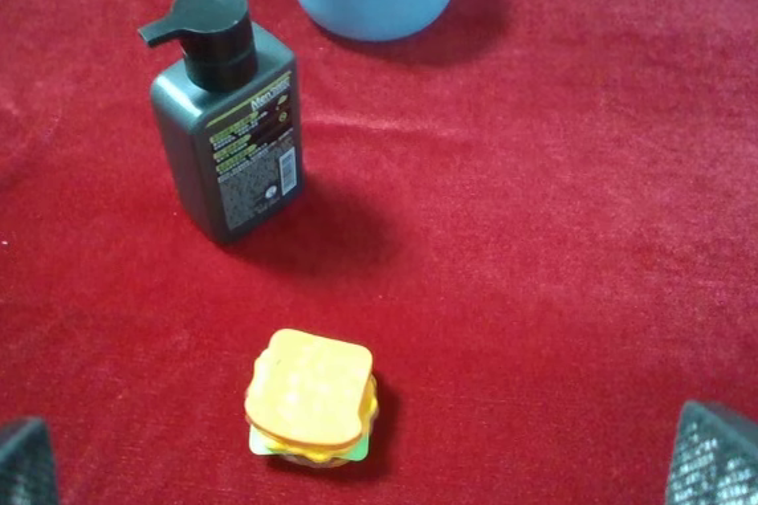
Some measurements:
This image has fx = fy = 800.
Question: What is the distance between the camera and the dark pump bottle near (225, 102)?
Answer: 34.9 cm

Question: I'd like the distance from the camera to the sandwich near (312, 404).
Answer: 34.9 cm

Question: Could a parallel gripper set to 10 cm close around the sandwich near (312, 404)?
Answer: yep

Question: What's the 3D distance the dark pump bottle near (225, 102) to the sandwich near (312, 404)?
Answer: 13.7 cm

